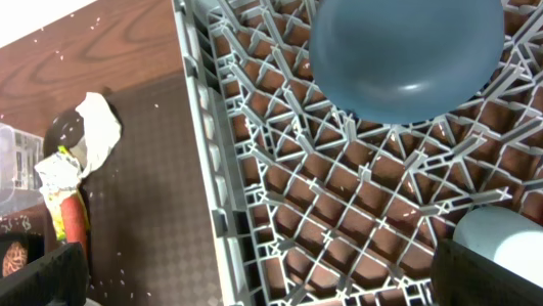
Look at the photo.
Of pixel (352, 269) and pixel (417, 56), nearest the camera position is pixel (417, 56).
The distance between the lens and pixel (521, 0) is 40cm.
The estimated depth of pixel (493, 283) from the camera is 7cm.
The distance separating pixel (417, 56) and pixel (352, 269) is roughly 24cm.
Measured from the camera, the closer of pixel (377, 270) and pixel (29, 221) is pixel (377, 270).
